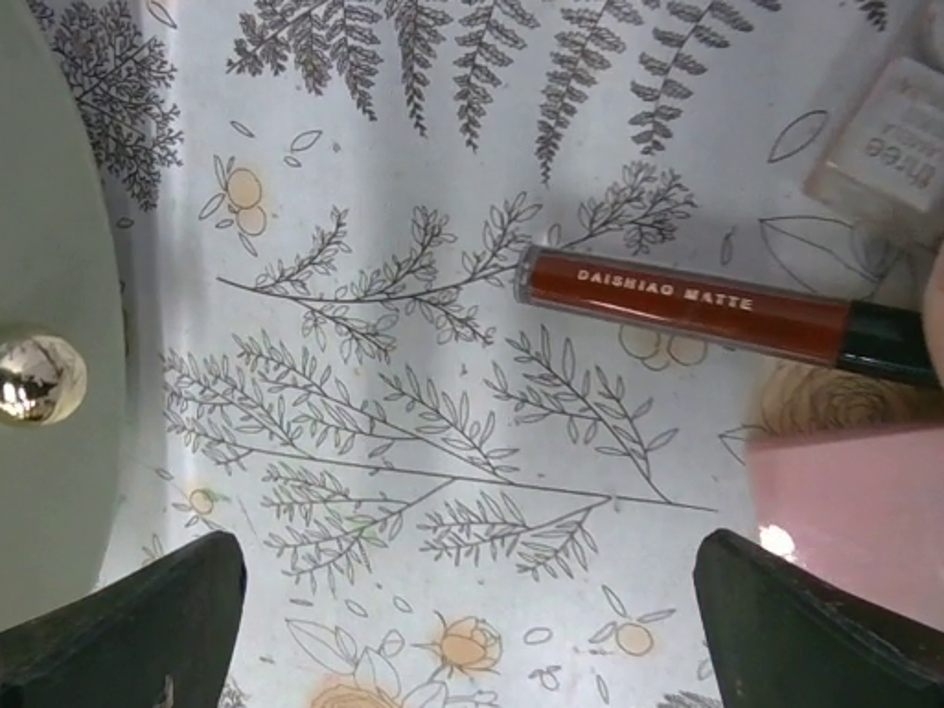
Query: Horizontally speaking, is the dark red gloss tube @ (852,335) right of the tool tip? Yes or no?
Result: Yes.
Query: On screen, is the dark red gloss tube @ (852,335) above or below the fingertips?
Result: Above.
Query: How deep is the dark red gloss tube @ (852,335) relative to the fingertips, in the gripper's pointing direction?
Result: Around 3.1 cm.
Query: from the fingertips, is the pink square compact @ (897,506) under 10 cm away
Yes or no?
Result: Yes.
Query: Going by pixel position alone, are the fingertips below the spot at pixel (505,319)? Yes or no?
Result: Yes.
